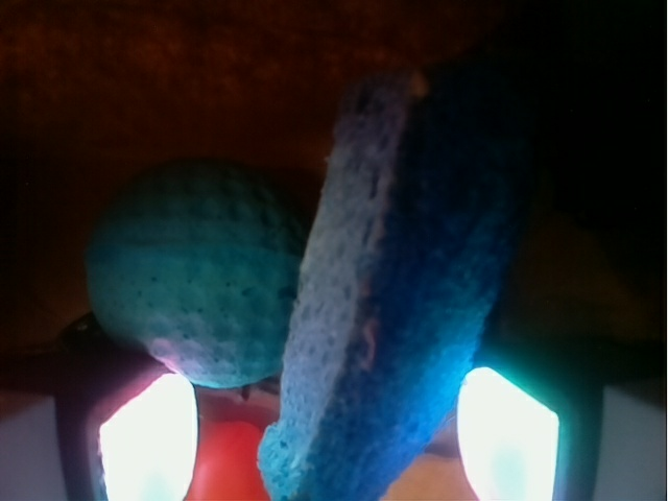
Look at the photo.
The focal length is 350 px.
(1) From where this photo was taken, how far away is pixel (38, 165)? Give it in m.
Solution: 0.09
(2) If I'm looking through this camera, how far away is pixel (570, 312)? Give it in m.
Solution: 0.07
(3) How far is pixel (64, 95) from me, looking through this camera? Give it in m.
Solution: 0.08
(4) Say how far pixel (229, 430) is from pixel (64, 95). Give it in m.
Solution: 0.10
(5) Taking 0.14 m as the threshold, is pixel (49, 184) beyond it from the camera? (yes/no)
Solution: no
(6) Is the gap between the camera and pixel (58, 99) smaller than 0.12 m? (yes/no)
Solution: yes
